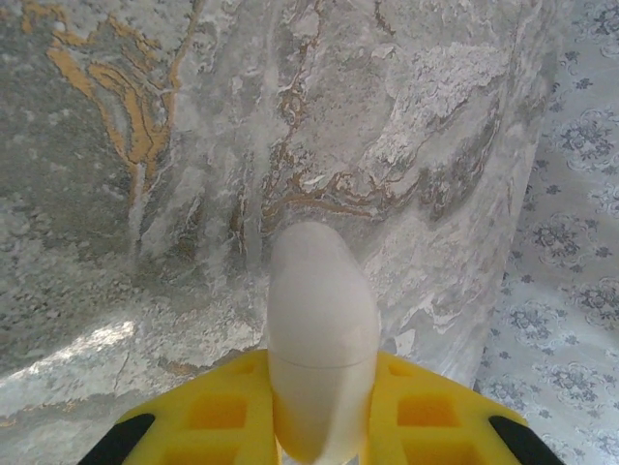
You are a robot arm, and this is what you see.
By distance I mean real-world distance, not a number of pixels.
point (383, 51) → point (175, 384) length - 6in
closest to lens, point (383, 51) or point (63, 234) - point (63, 234)
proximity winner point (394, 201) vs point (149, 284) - point (149, 284)
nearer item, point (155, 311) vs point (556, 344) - point (155, 311)
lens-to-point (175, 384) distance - 5in
